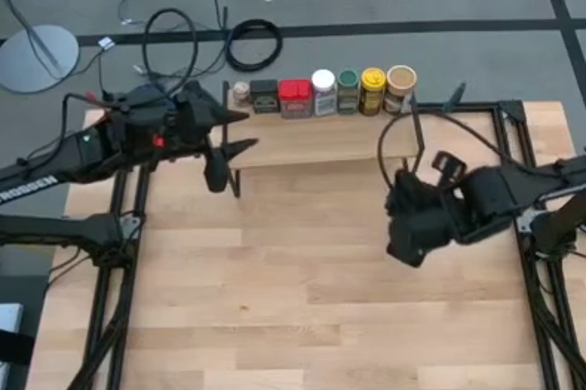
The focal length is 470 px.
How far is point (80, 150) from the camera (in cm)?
68.4
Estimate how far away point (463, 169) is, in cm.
74.2
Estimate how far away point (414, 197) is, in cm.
69.4
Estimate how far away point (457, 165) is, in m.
0.738
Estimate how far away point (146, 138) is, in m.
0.681
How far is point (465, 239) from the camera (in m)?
0.590
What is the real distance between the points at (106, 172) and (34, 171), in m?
0.096
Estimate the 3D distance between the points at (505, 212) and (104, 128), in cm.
58.3
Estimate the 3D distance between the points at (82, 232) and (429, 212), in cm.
64.6
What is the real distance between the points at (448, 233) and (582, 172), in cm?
18.6
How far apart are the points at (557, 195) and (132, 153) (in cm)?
60.0
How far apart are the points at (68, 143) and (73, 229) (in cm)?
24.2
